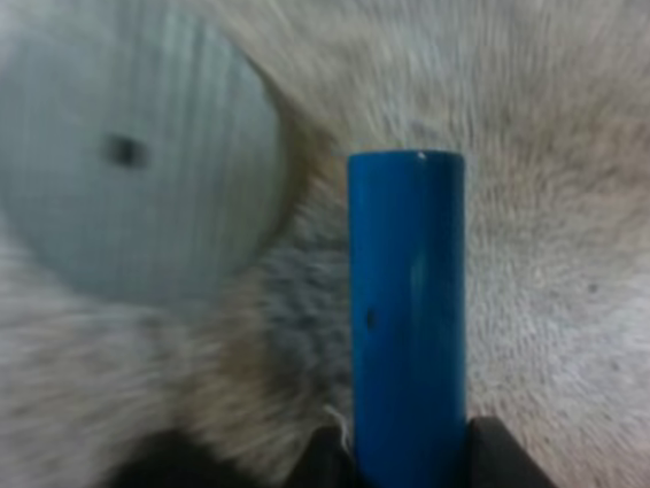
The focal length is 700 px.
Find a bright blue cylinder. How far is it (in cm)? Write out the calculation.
Pixel: (407, 193)
Edge pixels: (353, 337), (463, 336)
Apparent span = sqrt((463 - 353)^2 + (337 - 336)^2) = 110 px
Actual span ≈ 1.3 cm
Distance from the camera = focal length * actual span / apparent span = 700 * 1.3 / 110 = 8.3 cm
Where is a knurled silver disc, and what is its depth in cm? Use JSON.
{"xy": [85, 93], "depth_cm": 12.8}
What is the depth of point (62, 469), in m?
0.142
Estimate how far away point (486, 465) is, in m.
0.079
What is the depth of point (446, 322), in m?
0.083
